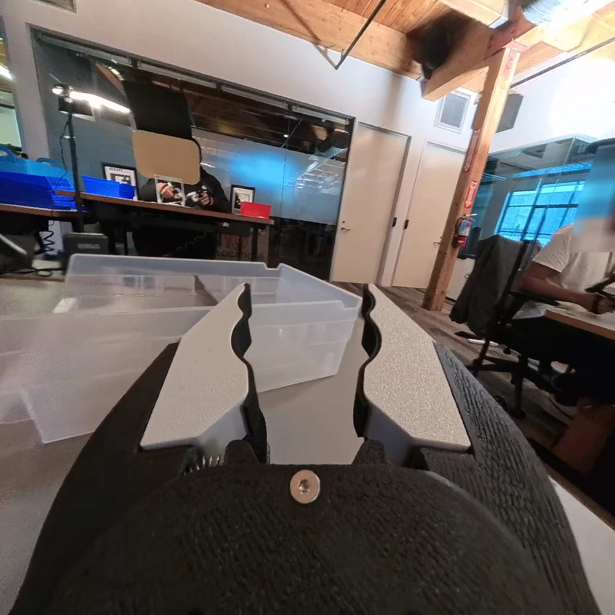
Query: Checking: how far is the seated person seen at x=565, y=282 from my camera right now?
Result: around 1.35 m
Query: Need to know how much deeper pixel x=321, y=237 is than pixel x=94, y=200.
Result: around 2.71 m
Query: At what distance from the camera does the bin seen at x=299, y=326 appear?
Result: around 0.26 m
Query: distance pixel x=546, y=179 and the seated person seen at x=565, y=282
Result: around 4.05 m
